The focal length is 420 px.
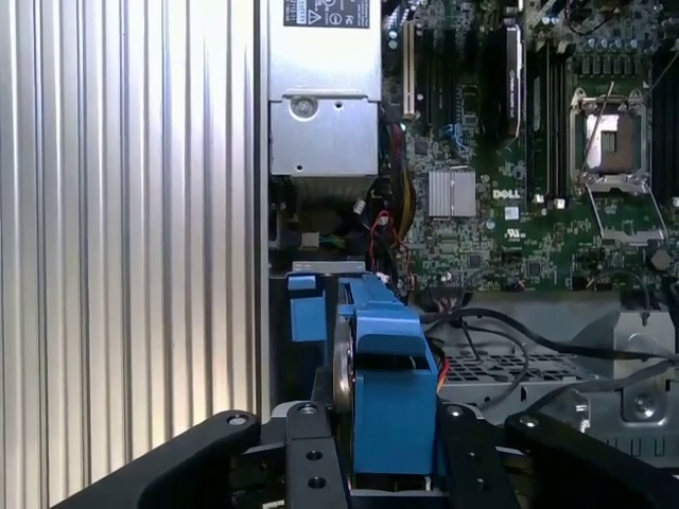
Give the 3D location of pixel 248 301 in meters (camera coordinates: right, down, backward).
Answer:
(-0.089, 0.041, -0.409)

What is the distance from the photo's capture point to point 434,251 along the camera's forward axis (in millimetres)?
394

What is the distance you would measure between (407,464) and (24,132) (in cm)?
46.0

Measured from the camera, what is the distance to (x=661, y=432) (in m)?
0.322

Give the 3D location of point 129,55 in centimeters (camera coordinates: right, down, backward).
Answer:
(-20.1, -19.5, -39.6)

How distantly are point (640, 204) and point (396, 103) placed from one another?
25.4 cm

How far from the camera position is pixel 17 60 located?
1.286ft

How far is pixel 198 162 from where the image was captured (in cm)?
40.2

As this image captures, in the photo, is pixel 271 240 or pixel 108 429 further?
pixel 108 429

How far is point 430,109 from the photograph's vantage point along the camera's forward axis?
38.4 centimetres

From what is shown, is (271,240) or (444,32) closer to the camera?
(271,240)

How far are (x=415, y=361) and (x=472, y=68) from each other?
1.157 ft

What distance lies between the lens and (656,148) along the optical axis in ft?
1.299

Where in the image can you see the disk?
(343, 367)

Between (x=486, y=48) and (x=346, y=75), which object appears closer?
(x=346, y=75)

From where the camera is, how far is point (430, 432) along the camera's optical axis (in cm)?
11.4

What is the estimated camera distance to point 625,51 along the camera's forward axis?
393mm

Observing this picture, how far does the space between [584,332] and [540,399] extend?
8.9cm
